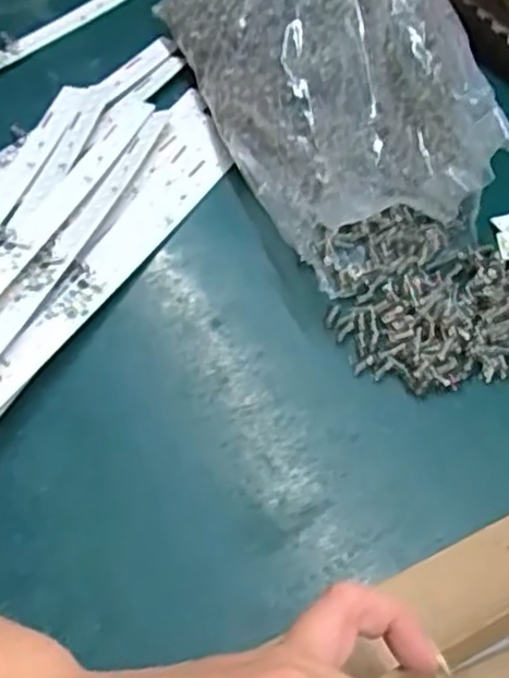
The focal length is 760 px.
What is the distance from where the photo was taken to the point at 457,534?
12.09 inches

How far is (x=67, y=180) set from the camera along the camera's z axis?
0.43 meters

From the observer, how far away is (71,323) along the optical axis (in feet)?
1.22

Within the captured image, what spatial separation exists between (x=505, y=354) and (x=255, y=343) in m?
0.12

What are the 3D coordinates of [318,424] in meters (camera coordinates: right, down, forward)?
(0.029, 0.038, 0.343)

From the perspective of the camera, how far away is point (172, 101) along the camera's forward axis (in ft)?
1.57

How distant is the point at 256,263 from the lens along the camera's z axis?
400 mm

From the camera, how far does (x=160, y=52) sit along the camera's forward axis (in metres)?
0.52

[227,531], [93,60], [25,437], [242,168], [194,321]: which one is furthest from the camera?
[93,60]

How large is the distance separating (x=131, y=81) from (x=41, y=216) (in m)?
0.14

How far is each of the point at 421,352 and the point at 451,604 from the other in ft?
0.38

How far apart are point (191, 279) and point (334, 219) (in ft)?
0.28

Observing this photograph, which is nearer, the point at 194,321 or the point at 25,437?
the point at 25,437

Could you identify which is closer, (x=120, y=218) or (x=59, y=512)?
(x=59, y=512)

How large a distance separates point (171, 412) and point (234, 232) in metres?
0.12

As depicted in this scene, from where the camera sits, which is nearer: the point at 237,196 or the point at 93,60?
the point at 237,196

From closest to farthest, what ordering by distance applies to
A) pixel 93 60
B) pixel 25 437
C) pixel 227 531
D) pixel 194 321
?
pixel 227 531 → pixel 25 437 → pixel 194 321 → pixel 93 60

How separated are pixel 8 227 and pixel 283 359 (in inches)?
6.38

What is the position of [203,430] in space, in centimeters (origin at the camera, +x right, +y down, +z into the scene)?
(-2.3, 4.1, 34.4)

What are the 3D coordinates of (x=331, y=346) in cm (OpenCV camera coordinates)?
(3.8, 0.3, 36.9)

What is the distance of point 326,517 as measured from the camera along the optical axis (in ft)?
1.04

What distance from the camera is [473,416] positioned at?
341mm

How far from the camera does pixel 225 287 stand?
392mm
